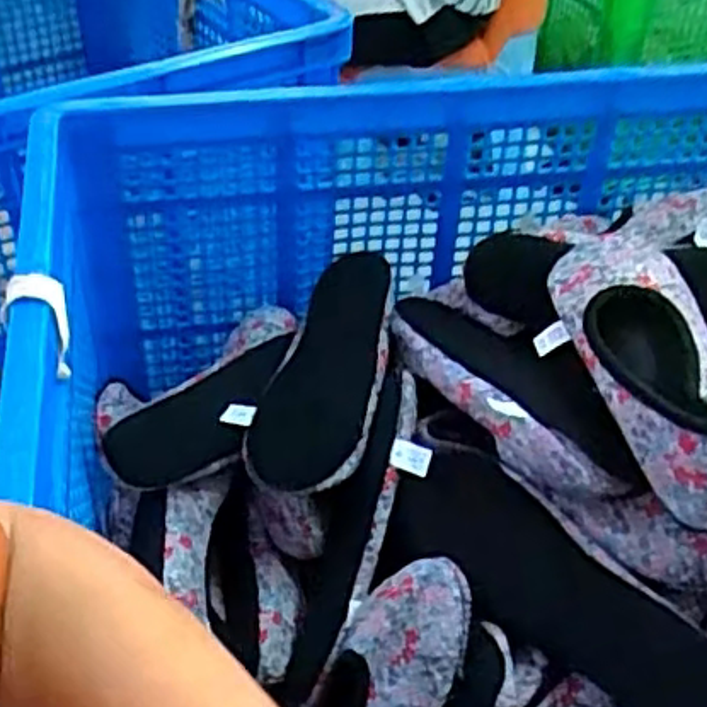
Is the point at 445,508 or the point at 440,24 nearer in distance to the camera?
the point at 445,508

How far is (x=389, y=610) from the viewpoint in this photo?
2.179 ft

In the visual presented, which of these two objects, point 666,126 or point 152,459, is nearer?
point 152,459

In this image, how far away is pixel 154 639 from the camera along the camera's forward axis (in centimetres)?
29.2

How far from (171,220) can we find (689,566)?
1.731ft

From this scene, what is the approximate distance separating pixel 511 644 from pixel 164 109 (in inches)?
19.98

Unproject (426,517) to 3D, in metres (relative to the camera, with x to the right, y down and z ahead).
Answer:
(0.055, 0.123, 0.714)

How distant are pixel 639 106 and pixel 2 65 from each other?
0.987m

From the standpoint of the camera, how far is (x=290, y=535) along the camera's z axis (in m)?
0.780

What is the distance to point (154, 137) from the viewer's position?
824 millimetres

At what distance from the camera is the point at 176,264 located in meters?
0.915

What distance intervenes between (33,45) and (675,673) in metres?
1.284

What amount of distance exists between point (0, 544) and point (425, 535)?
43.2 cm

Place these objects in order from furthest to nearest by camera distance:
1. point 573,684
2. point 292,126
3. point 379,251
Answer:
1. point 379,251
2. point 292,126
3. point 573,684

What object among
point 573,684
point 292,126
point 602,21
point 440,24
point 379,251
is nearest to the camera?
point 573,684

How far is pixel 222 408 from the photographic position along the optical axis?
774 millimetres

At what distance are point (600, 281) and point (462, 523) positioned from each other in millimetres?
203

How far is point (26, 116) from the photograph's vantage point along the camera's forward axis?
2.698 ft

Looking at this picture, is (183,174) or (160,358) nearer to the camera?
(183,174)

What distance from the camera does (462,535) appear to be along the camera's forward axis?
70.2 cm

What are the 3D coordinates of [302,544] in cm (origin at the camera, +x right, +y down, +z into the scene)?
(-4.2, 15.9, 78.4)

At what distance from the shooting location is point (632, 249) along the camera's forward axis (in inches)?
29.35

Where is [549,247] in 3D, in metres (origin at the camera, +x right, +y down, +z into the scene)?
(0.156, -0.083, 0.786)
